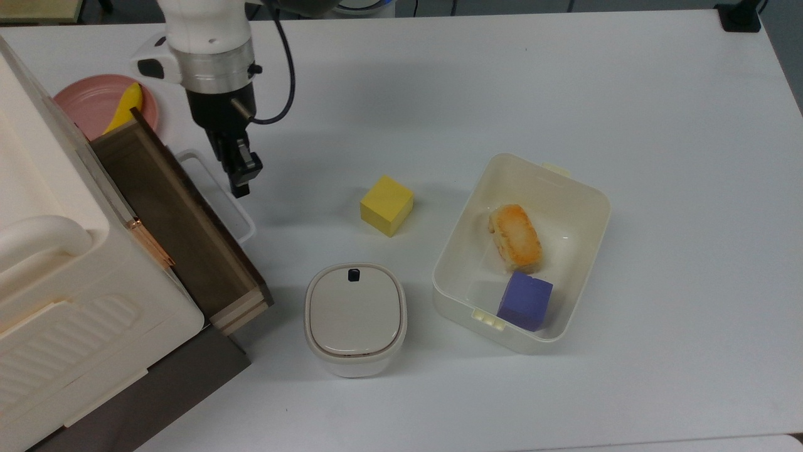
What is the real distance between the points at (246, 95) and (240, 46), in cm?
6.3
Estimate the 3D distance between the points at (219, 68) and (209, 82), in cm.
2.0
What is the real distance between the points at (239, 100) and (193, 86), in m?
0.051
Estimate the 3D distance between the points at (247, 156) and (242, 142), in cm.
1.8
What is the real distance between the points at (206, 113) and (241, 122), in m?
0.040
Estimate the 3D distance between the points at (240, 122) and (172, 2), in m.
0.152
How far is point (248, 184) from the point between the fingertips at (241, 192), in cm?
1.9
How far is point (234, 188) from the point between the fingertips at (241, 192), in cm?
2.3
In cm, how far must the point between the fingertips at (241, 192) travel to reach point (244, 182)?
3.1
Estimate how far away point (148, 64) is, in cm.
59.7
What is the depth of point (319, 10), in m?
0.608
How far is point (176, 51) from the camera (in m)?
0.571
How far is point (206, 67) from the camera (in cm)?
57.6
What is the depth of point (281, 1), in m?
0.604
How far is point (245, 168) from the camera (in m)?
0.662
